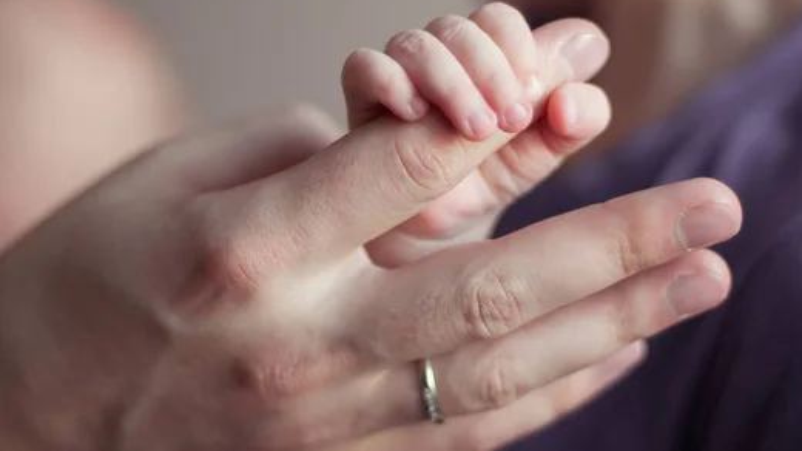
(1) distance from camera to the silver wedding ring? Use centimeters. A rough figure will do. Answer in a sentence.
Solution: The silver wedding ring sits about 42 cm away.
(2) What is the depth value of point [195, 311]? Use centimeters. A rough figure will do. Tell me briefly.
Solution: Depth: 41 cm.
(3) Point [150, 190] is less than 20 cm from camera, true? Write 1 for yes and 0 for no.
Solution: 0
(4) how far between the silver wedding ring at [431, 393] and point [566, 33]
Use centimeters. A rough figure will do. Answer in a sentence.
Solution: That's roughly 10 cm.
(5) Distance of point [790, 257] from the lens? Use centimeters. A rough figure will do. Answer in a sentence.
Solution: I'd estimate 43 cm.
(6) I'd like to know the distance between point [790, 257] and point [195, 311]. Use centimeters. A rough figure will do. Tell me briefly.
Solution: ~16 cm
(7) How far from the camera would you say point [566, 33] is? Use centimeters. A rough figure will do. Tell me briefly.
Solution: Roughly 42 cm from the viewpoint.
